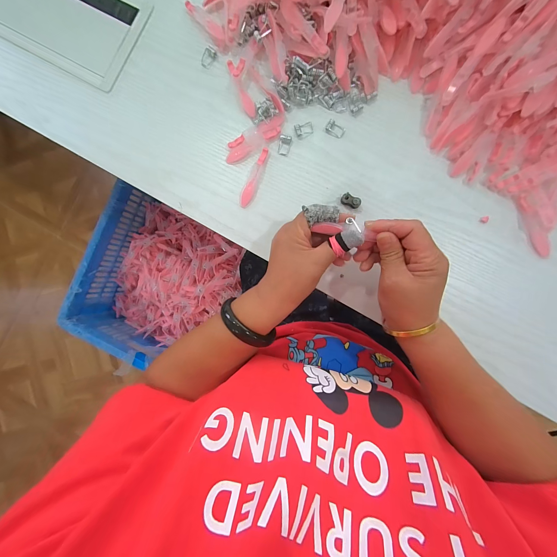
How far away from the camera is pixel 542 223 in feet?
0.883

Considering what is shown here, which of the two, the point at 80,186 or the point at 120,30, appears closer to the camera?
the point at 120,30

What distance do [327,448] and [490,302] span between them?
25.4 centimetres

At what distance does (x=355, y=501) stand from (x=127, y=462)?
0.165 meters

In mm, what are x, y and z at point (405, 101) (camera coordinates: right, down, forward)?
(157, -218, 297)

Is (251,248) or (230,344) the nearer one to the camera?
(230,344)

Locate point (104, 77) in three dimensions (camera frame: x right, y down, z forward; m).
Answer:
(-0.245, -0.284, 0.341)

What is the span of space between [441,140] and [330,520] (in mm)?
382

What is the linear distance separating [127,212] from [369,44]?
2.440 feet

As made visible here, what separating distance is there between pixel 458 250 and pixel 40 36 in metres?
0.650

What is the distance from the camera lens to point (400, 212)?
0.959 feet

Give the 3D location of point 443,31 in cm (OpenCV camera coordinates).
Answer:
(17.9, -26.8, 26.2)

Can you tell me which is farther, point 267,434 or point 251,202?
point 251,202

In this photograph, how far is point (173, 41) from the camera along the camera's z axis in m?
0.330

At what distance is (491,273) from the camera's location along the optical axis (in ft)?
0.931

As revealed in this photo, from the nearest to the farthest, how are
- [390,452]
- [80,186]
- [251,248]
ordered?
[390,452] → [251,248] → [80,186]

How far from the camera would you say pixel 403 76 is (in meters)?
0.296

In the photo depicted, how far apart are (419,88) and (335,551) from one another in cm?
44.8

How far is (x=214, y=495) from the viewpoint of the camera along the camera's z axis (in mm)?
160

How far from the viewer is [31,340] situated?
1126 mm

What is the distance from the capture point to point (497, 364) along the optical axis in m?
0.282

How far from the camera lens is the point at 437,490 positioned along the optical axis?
0.171m

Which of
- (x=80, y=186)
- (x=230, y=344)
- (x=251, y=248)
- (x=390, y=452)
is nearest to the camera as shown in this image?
(x=390, y=452)
